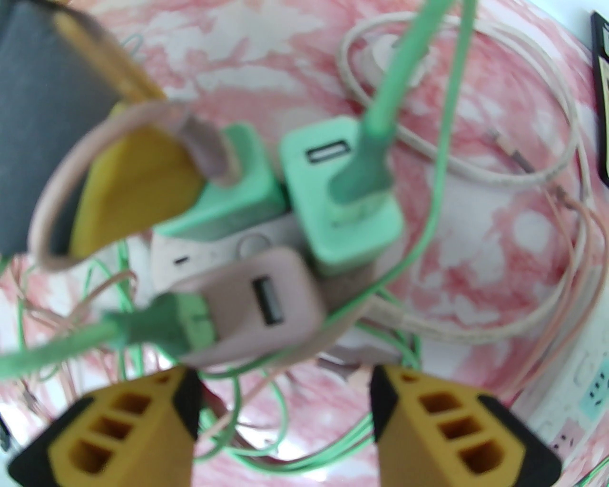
- Could you tell me how far apart the spot at 127,205 and the spot at 413,117 really are?
A) 0.479m
B) 0.275m
C) 0.157m
D) 0.837m
- C)
- depth check: the spot at 361,439 beyond the spot at 413,117?
A) Yes
B) No
- B)
- how much deeper in the frame is the spot at 439,136 than the spot at 127,205
A) 0.026m
B) 0.050m
C) 0.095m
D) 0.014m
- C)
- Work out how far the spot at 476,94 is from the camera's viewpoint.
A) 0.501m
B) 0.279m
C) 0.156m
- C)
- Based on this photo, what's the distance between the spot at 301,388 and the spot at 361,439?
A) 0.046m
B) 0.074m
- A)
